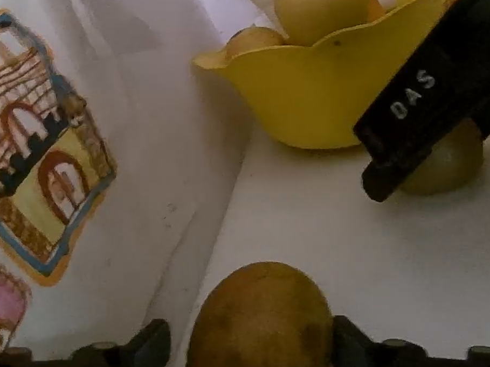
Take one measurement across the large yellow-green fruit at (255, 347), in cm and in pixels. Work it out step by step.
Physical span ≈ 4.7 cm
Endpoints: (189, 347), (330, 347)
Apparent span = 330 − 189 = 141 px
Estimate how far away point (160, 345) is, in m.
0.127
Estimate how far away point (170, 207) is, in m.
0.222
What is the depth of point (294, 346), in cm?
12.2
